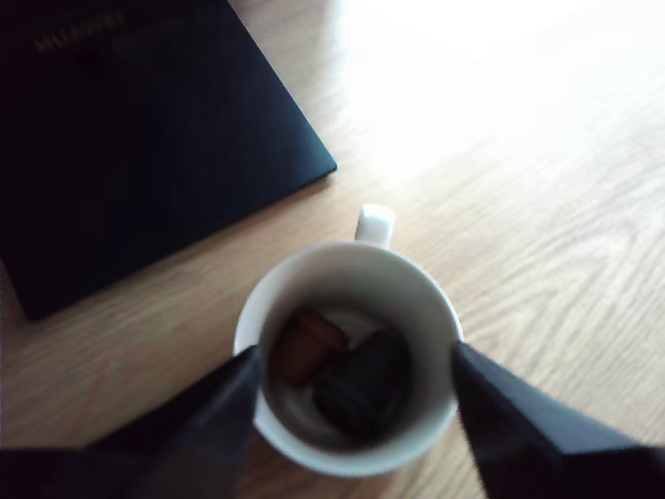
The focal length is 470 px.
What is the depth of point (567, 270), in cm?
26.6
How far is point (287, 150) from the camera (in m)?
0.277
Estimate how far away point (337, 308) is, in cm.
23.8
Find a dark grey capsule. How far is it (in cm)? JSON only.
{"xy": [362, 382], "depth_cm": 20.6}
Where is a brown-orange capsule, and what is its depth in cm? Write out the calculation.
Location: (304, 343)
Endpoints: (285, 382), (328, 320)
Size in the image = sqrt((328 - 285)^2 + (382 - 320)^2) = 75 px
Physical size: about 3.7 cm
Depth = focal length * physical size / size in the image = 470 * 3.7 / 75 = 23.2 cm
